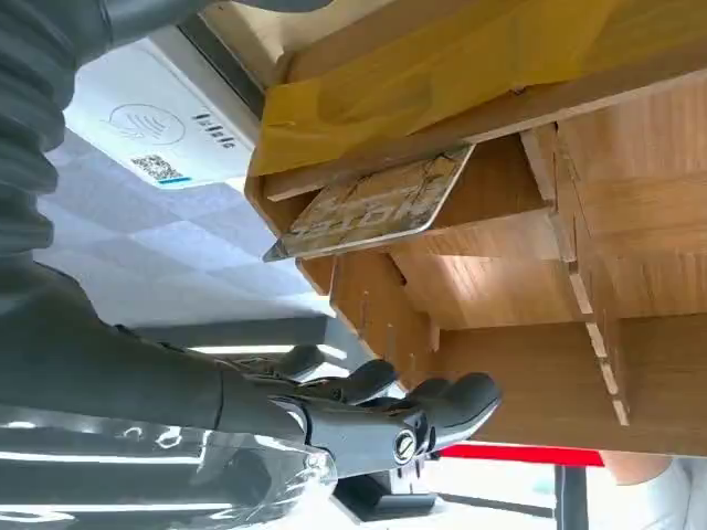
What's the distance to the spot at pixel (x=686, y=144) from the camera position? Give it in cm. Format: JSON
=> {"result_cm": 13.5}
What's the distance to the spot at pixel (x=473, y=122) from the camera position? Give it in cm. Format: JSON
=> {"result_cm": 13.2}
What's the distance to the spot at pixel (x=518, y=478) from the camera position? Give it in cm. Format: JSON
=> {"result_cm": 311.2}
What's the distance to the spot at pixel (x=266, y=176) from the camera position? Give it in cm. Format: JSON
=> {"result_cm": 18.2}
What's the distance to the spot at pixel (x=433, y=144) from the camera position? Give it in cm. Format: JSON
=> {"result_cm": 13.7}
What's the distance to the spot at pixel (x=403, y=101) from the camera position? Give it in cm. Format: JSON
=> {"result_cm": 15.2}
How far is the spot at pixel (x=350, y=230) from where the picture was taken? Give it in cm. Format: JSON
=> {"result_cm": 12.3}
